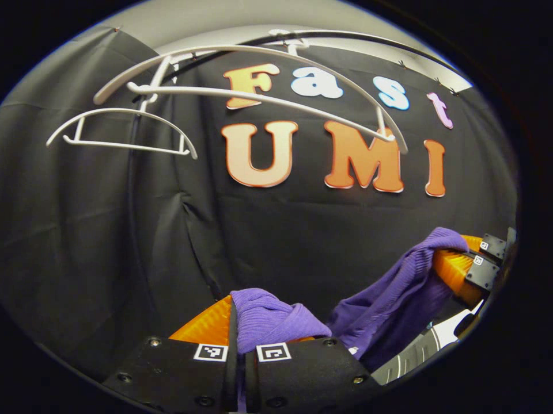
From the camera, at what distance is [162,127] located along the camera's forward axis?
0.695 meters

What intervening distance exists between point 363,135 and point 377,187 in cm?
23.8

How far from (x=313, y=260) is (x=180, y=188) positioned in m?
0.735

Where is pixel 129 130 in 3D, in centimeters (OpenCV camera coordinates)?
(-51.9, -33.1, 45.7)

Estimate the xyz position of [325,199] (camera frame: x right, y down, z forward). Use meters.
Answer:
(0.191, -0.032, 0.700)

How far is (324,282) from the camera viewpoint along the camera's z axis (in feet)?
2.384

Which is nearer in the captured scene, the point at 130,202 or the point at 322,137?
the point at 130,202

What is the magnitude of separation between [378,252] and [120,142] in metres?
1.099

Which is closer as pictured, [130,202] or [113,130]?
[130,202]

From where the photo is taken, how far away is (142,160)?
57.7cm

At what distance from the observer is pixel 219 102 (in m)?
0.709

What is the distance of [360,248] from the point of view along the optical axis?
2.255 ft

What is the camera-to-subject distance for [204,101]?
0.721 meters

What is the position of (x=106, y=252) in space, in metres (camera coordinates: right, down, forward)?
(-0.504, 0.159, 0.361)

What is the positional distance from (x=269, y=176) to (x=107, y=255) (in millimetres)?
680

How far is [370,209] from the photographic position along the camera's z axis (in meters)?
0.667

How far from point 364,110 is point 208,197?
2.836 ft

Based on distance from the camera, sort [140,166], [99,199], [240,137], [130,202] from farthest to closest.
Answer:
1. [240,137]
2. [140,166]
3. [99,199]
4. [130,202]

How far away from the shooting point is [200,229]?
85.6 centimetres

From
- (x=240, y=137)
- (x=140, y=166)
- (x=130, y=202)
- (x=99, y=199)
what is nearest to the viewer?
(x=130, y=202)

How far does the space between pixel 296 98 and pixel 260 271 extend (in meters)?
0.877

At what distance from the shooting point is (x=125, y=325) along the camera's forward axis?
333 mm

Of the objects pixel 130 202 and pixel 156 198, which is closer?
pixel 130 202
